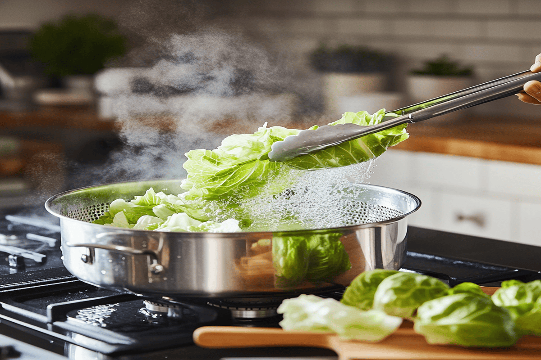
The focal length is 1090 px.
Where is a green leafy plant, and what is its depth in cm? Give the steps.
Location: (465, 321)
Endpoints: (416, 316), (519, 335)
Apparent span = √((519 - 416)² + (335 - 316)²) = 105 px
Physical span ≈ 7.6 cm
Depth = focal length × physical span / apparent span = 1090 × 7.6 / 105 = 78.9 cm
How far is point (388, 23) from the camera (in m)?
2.631
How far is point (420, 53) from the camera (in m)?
2.578
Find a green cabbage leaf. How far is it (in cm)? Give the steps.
Location: (336, 319)
Endpoints: (278, 309), (397, 327)
Apparent span = √((397 - 278)² + (327 - 309)²) = 120 px
Physical span ≈ 8.9 cm
Depth = focal length × physical span / apparent span = 1090 × 8.9 / 120 = 80.8 cm
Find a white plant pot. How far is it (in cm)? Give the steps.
Location: (349, 87)
Endpoints: (323, 95), (386, 75)
Apparent span = √((386 - 323)² + (95 - 75)²) = 66 px
Physical span ≈ 15.0 cm
Depth = focal length × physical span / apparent span = 1090 × 15.0 / 66 = 247.7 cm
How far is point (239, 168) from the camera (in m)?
1.040
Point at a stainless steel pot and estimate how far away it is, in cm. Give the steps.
Location: (221, 249)
Endpoints: (61, 247), (405, 244)
Apparent span = √((405 - 61)² + (247 - 244)²) = 344 px
Physical span ≈ 27.9 cm
Depth = focal length × physical span / apparent span = 1090 × 27.9 / 344 = 88.4 cm
